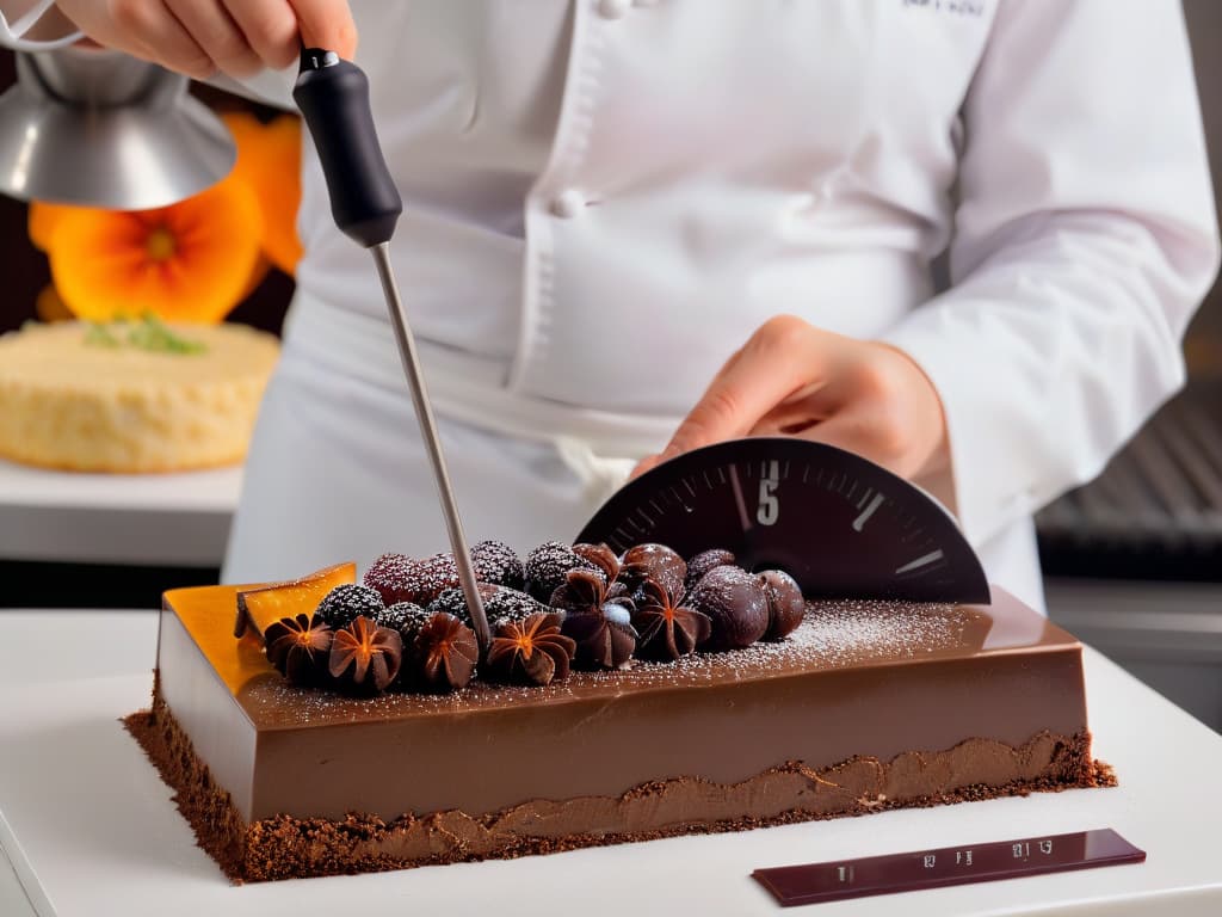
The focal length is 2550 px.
[INFO] distance camera to the chocolate entremet cake at (612, 742): 85.7 cm
[INFO] the blackberry at (553, 568) span across: 2.1 cm
[INFO] the blackberry at (553, 568) depth value: 89.0 cm
